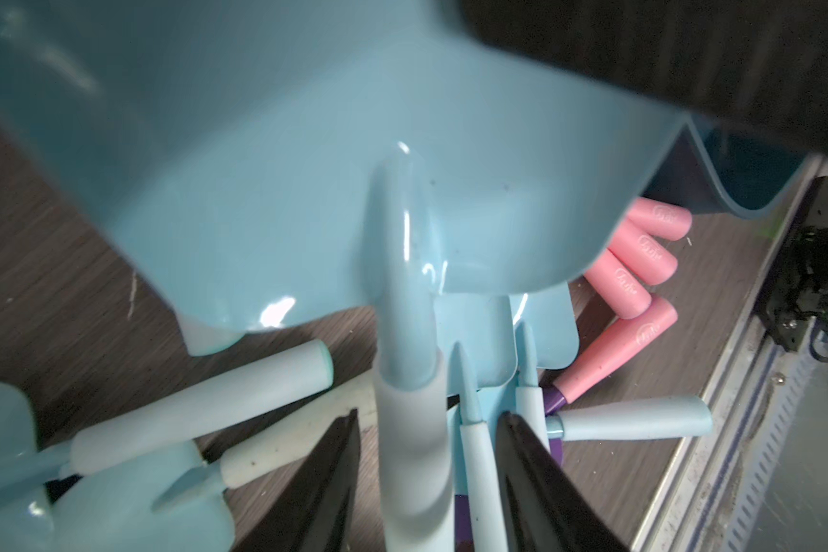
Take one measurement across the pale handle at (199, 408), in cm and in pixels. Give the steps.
Physical size: about 2.1 cm
Opposite edges: (191, 387), (208, 432)
Size in pixels = sqrt((208 - 191)^2 + (432 - 387)^2) = 48 px
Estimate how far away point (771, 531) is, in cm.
32.1
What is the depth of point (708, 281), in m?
0.314
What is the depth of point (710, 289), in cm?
31.4
